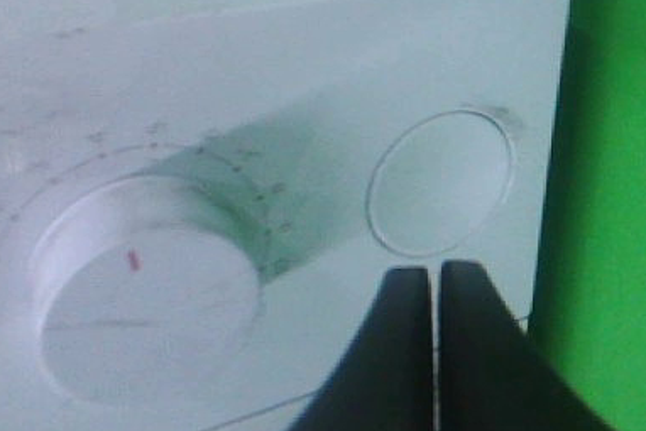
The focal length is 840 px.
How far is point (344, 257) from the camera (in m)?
0.176
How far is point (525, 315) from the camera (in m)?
0.213
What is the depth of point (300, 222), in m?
0.167
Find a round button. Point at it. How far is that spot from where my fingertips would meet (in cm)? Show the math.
Where the fingertips would meet: at (415, 326), depth ≈ 12.0 cm
Round button: at (442, 180), depth ≈ 18.0 cm
Ahead = object depth - fingertip depth = 18.0 - 12.0 = 6.0 cm
Right of the fingertips ≈ 0.6 cm
Down from the fingertips ≈ -1.6 cm
Straight-line distance = √(ahead² + right² + down²) = √(6.0² + 0.6² + (-1.6)²) = 6.2 cm
